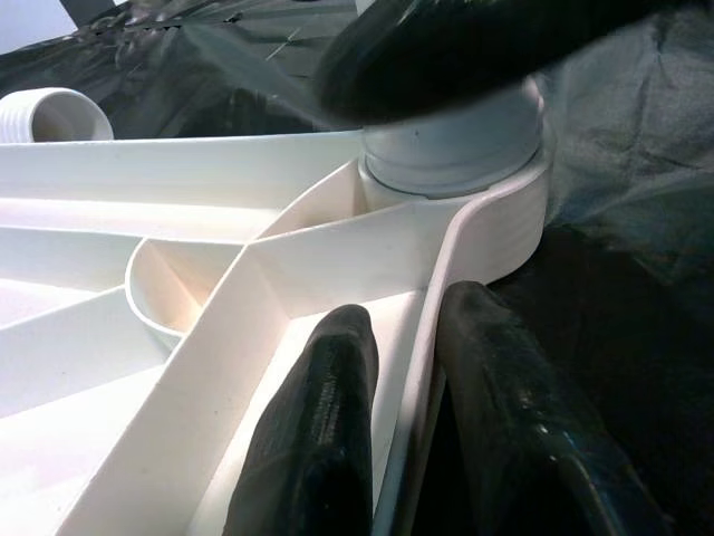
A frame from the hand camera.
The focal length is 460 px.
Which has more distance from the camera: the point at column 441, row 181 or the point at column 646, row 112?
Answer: The point at column 646, row 112.
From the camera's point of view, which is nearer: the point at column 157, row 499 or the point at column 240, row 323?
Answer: The point at column 157, row 499.
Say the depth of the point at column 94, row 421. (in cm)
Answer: Around 14.0 centimeters.
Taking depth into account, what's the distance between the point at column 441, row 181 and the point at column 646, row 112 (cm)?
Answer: Around 9.1 centimeters.
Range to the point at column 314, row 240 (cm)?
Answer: Around 12.6 centimeters.
